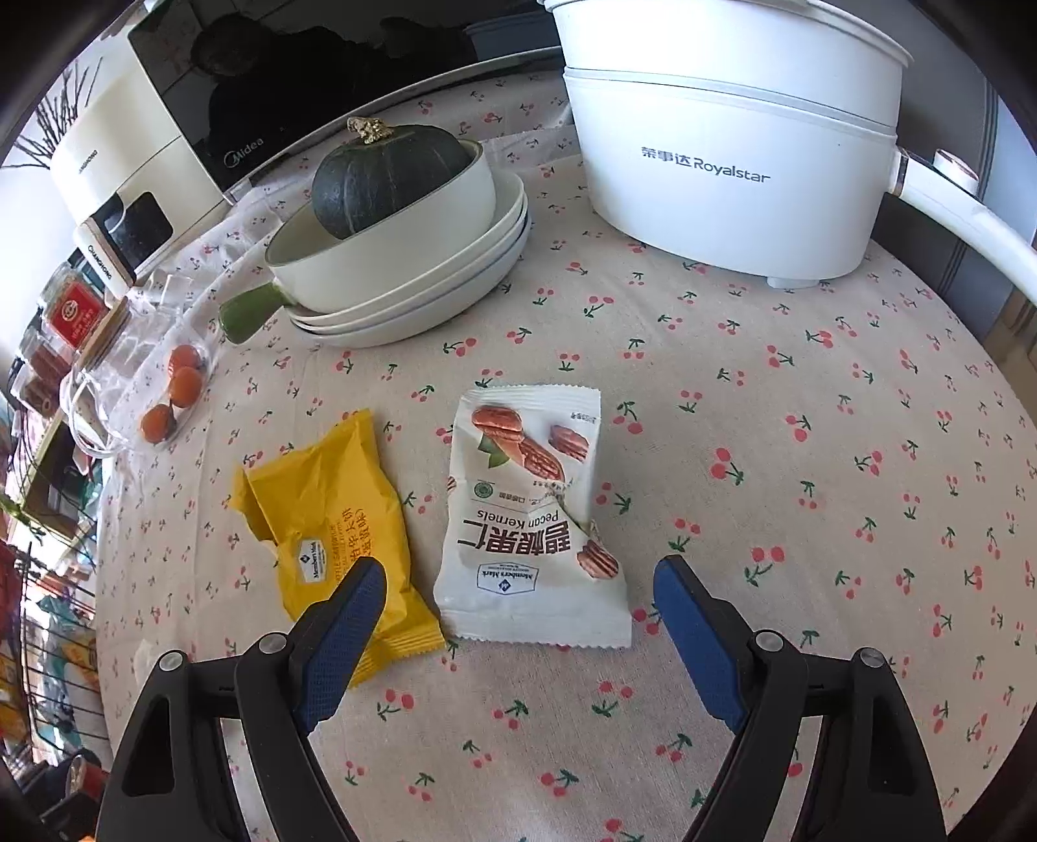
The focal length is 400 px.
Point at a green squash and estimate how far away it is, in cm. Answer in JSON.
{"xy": [387, 168], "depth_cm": 16.2}
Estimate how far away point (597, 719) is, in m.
0.110
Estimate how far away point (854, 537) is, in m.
0.115
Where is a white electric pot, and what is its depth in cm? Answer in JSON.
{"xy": [682, 159], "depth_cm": 14.3}
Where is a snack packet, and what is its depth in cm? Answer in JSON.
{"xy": [527, 571], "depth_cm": 12.5}
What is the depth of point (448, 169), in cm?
17.4
